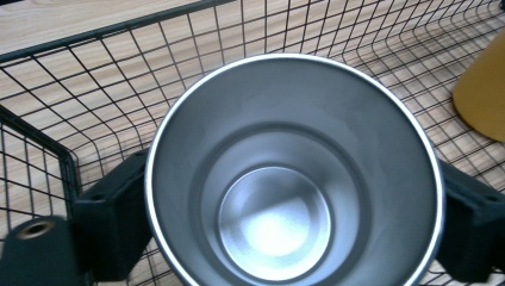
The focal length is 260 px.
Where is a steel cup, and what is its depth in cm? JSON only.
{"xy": [292, 148], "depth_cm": 13.3}
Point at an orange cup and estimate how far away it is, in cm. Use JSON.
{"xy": [482, 89], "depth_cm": 15.1}
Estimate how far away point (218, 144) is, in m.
0.109
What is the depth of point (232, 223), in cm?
14.0
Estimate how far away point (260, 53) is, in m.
0.202
